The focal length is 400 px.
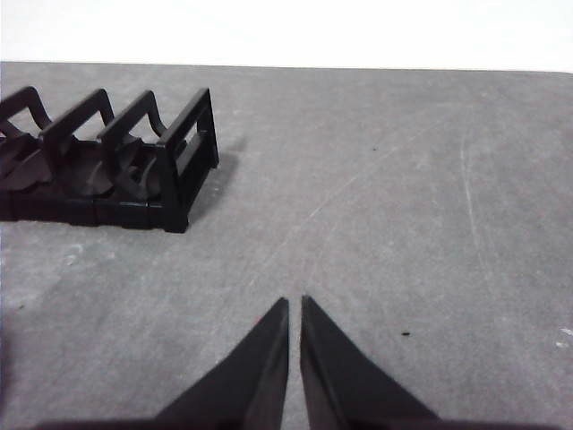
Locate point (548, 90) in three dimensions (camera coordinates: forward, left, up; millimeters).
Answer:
(601, -378, 182)

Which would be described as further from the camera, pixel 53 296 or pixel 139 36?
pixel 139 36

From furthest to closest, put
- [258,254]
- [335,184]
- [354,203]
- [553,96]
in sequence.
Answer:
[553,96]
[335,184]
[354,203]
[258,254]

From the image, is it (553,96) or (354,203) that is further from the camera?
(553,96)

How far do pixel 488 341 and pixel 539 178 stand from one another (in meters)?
0.23

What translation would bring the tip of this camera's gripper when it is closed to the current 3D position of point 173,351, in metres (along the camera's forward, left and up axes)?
(0.115, 0.072, -0.052)

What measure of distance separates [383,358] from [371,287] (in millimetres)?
56

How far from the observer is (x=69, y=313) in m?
0.26

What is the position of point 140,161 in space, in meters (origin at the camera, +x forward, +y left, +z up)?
(0.388, 0.147, 0.050)

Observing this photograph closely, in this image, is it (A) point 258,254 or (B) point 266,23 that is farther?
(B) point 266,23

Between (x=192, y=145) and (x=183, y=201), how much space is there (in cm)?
6.1

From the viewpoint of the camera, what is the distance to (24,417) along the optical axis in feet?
0.68

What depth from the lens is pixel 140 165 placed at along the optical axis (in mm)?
387

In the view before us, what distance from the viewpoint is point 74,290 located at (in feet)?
0.91

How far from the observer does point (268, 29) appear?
656mm

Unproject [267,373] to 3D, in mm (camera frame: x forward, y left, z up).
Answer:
(81, 5, -32)

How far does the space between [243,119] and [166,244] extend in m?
0.24

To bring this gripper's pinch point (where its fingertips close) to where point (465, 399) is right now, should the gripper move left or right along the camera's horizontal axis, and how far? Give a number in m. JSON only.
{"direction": "right", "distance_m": 0.090}

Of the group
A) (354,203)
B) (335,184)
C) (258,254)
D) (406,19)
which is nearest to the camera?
(258,254)

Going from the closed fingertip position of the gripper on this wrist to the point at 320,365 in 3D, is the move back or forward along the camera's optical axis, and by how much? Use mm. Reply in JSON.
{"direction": "back", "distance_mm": 39}

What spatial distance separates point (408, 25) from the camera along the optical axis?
0.64 metres

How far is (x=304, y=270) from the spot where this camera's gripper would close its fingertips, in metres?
0.17

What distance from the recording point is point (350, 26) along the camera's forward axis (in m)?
0.65

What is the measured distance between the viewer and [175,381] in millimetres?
224

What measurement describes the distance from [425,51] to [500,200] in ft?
1.28

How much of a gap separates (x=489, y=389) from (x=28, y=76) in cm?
73.6

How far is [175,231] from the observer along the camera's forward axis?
0.33 metres
